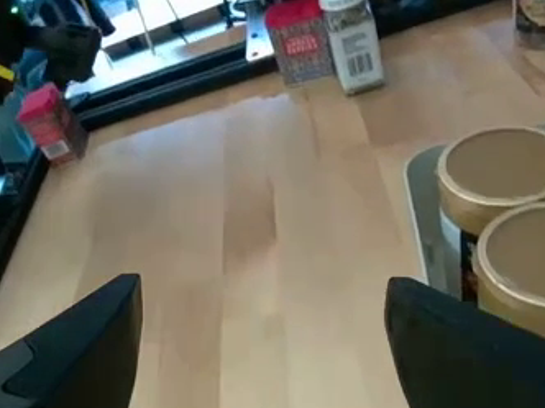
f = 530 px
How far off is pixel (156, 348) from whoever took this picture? 387 mm
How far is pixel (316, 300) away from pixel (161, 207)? 203 mm
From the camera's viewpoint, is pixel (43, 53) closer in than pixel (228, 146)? Yes
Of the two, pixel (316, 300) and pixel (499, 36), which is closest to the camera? Pixel (316, 300)
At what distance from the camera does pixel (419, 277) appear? 370 mm
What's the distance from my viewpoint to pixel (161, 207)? 513 mm
